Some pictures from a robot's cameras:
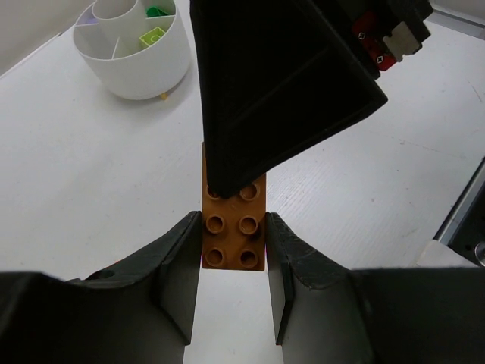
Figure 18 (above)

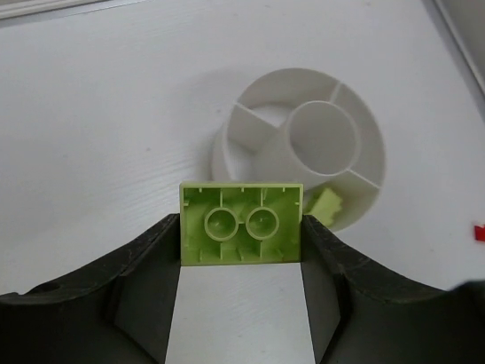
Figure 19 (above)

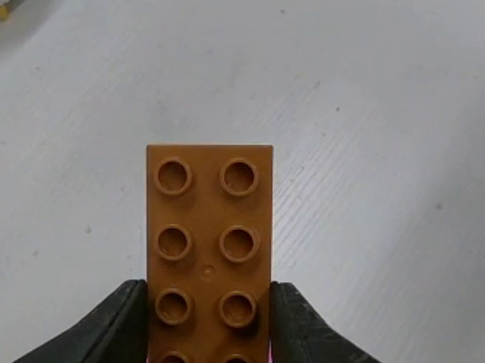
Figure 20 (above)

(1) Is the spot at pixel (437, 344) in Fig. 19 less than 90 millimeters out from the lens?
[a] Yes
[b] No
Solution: [a]
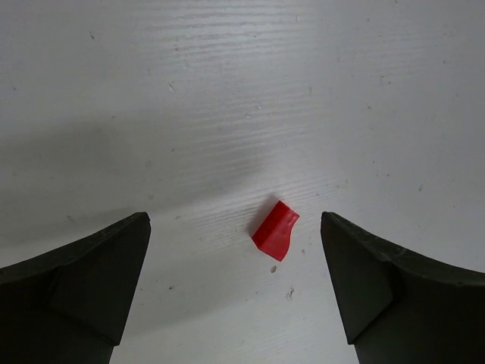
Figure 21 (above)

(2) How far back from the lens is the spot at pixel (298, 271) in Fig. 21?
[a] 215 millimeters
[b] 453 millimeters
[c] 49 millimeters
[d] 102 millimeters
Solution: [a]
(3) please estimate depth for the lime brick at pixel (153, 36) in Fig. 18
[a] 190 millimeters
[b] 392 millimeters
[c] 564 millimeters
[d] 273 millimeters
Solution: [b]
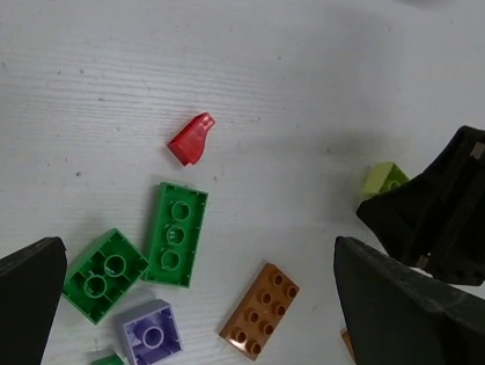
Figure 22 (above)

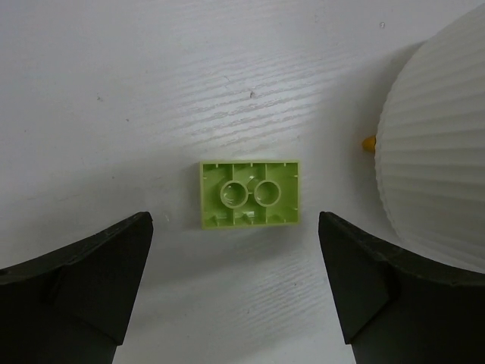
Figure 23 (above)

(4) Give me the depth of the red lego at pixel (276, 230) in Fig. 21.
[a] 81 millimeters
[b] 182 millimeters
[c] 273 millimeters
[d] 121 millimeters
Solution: [b]
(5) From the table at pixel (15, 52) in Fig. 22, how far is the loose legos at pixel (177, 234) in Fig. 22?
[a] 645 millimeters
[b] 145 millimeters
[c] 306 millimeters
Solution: [b]
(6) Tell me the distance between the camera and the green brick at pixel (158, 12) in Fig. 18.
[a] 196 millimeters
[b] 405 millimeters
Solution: [b]
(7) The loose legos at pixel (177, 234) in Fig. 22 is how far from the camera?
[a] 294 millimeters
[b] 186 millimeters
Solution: [a]
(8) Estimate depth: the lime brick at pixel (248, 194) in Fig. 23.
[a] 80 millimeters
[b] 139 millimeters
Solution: [b]
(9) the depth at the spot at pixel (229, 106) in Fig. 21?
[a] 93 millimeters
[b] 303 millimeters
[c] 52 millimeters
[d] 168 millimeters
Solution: [d]
